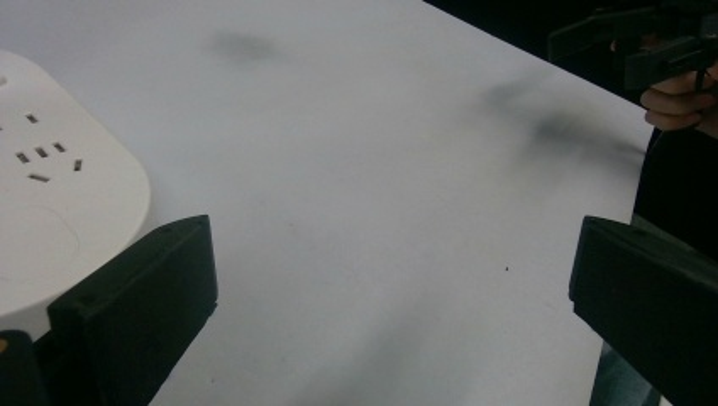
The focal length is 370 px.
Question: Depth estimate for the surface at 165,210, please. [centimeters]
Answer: About 18.7 cm

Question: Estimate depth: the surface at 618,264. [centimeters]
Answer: About 7.4 cm

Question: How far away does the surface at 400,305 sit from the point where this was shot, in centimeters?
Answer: About 18.4 cm

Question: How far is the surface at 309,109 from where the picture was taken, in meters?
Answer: About 0.285 m

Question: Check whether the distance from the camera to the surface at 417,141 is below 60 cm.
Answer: Yes

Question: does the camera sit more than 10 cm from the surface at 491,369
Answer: Yes

